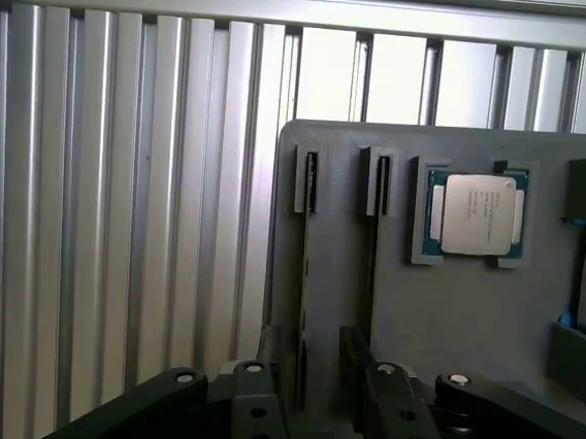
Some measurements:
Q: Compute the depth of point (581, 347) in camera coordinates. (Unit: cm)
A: ~21.4 cm
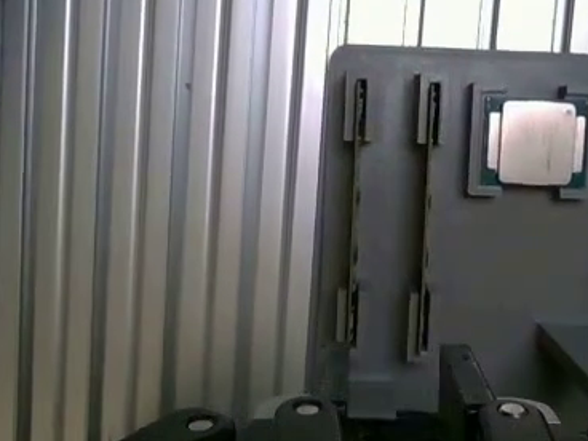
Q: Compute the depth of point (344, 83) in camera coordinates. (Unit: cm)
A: ~32.5 cm
